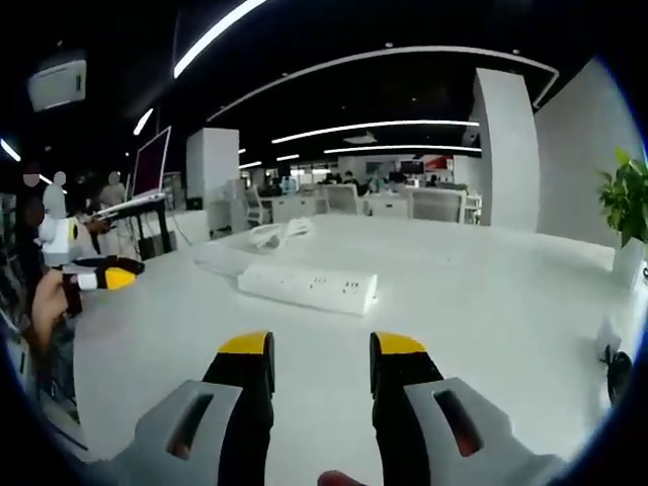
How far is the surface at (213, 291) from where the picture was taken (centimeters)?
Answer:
About 33.0cm.
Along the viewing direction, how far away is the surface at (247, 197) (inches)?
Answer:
About 145.2in.
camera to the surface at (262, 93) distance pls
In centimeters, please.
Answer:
About 322.5cm.
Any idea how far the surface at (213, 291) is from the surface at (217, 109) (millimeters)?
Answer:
About 4702mm.
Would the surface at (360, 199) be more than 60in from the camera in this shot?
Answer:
Yep.
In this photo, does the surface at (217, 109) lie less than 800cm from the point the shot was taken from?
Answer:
Yep.
